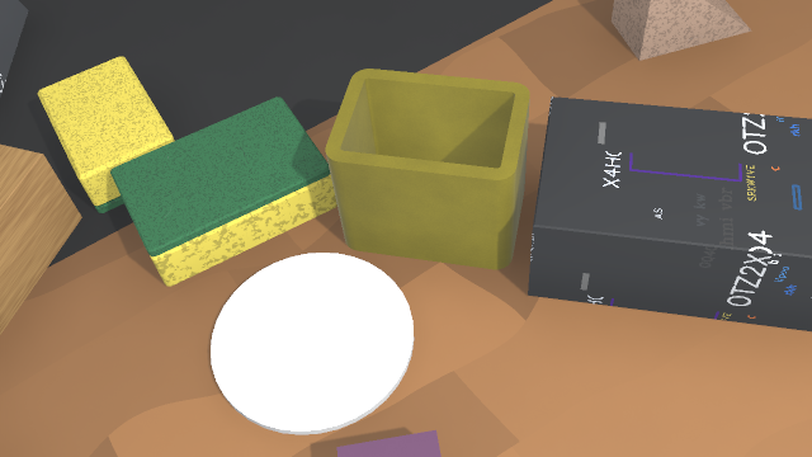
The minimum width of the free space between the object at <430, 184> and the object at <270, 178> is 0.4 inches.
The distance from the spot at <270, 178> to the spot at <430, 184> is 3.8 inches.
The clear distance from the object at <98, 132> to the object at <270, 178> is 0.2 inches.
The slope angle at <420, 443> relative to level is 0 degrees.
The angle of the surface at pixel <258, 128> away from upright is 90 degrees.
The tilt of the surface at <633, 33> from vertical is 0 degrees.
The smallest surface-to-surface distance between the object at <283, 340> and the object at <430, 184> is 0.3 inches.
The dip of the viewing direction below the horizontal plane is 52 degrees.
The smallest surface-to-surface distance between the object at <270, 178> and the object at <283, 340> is 0.7 inches.
